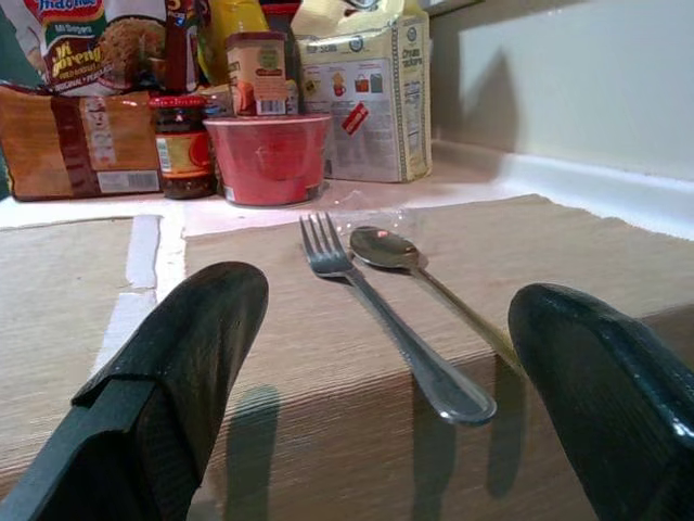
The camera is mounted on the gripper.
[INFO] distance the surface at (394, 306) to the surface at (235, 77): 33 cm
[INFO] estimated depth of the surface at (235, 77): 45 cm
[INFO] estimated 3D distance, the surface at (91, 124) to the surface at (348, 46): 30 cm
